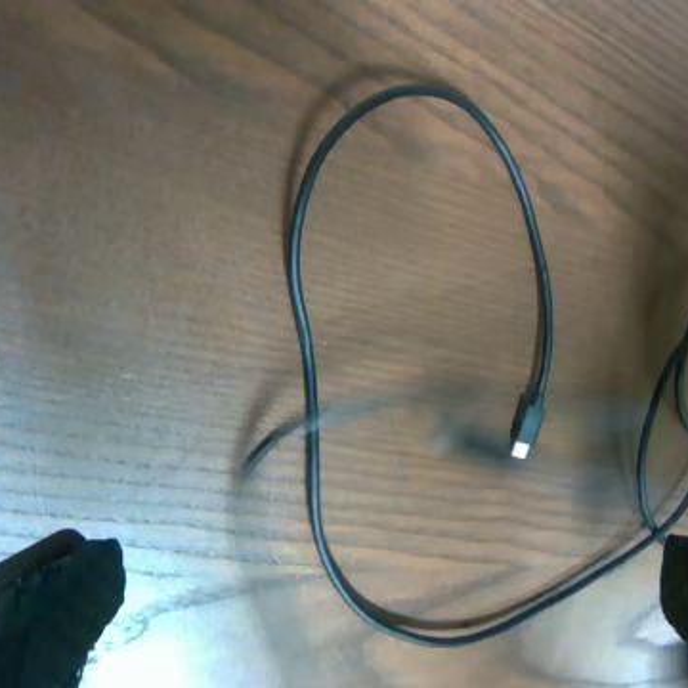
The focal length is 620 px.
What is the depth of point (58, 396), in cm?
21.0
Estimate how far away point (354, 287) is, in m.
0.26
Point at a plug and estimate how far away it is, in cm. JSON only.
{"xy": [530, 413], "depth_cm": 30.9}
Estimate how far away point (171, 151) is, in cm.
21.9
